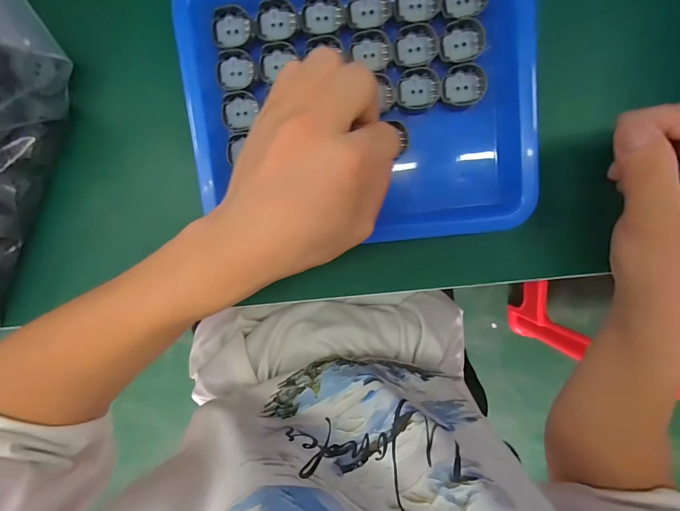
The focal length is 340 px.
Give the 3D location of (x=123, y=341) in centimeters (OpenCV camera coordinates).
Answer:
(-11.9, 4.7, 18.7)

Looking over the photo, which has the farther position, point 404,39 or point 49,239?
point 49,239

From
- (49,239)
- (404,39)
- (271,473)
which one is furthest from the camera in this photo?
(49,239)

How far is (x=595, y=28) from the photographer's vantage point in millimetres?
298

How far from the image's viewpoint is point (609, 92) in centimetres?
29.8

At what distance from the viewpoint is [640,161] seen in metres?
0.18

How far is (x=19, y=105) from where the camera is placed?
0.21m

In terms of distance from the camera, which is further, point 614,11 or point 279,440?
point 614,11

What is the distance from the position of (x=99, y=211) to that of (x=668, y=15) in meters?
0.47

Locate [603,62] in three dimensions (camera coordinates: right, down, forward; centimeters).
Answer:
(23.2, -17.0, 29.9)

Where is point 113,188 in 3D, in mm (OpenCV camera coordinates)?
(-184, -54, 276)

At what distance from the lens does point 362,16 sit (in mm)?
221

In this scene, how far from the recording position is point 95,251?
0.917 feet

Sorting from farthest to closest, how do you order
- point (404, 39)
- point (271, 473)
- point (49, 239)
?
point (49, 239) → point (404, 39) → point (271, 473)

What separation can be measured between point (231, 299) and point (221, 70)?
0.16 metres

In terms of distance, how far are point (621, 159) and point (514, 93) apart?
0.07 metres

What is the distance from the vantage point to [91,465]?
8.95 inches

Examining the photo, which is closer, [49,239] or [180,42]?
[180,42]

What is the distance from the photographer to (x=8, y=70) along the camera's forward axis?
21.5cm

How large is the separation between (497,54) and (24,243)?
0.36m

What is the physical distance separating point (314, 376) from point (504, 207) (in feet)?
0.69

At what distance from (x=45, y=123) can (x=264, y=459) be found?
265mm

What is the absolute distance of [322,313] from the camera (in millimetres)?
370
